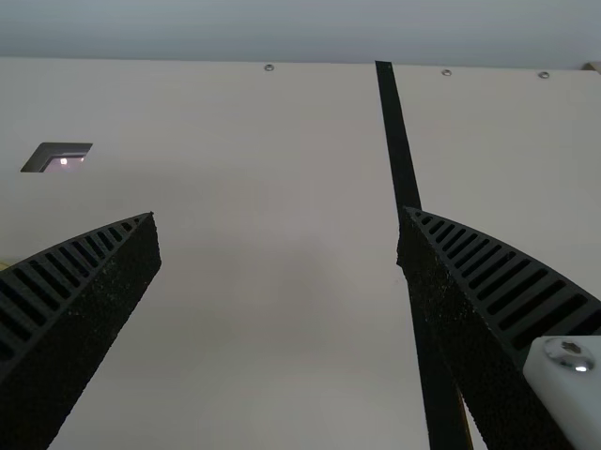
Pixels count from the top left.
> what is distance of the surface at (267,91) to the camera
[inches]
19.3 in
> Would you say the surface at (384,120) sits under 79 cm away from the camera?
yep
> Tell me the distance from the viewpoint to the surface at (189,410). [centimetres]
25.1 cm
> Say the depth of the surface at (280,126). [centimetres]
44.4 cm
